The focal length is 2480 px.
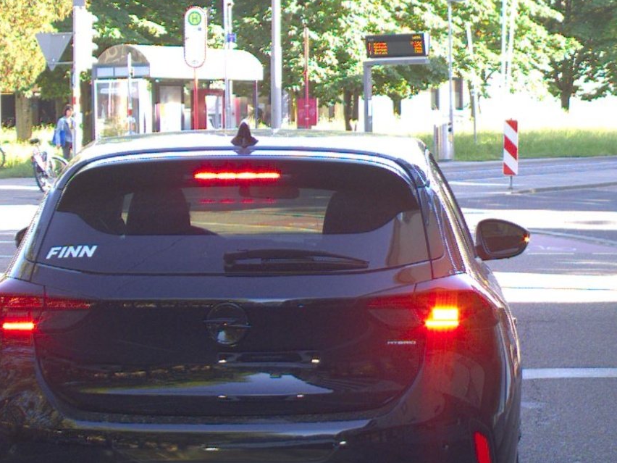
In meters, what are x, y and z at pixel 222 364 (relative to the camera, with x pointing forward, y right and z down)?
(7.00, -0.24, 0.37)

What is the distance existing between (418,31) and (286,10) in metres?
4.23

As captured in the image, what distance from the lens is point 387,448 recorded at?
6.90 m

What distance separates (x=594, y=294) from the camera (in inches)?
809

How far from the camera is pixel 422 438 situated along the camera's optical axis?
6.91 metres

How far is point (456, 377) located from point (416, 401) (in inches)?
5.2

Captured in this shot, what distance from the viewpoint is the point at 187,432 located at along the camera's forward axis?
7.00 m

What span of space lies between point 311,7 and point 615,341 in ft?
195

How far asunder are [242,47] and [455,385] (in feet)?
183

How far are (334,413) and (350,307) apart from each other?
11.8 inches

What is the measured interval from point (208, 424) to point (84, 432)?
369 millimetres

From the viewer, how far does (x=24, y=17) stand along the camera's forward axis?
63180mm

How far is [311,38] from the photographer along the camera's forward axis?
7596 cm

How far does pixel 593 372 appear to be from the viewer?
566 inches

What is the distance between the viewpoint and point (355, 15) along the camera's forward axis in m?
76.7

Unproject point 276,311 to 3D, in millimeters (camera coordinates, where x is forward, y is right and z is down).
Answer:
(6918, -90, 221)

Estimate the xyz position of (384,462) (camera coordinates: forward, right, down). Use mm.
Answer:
(6984, 213, 644)

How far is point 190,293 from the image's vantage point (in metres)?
7.09
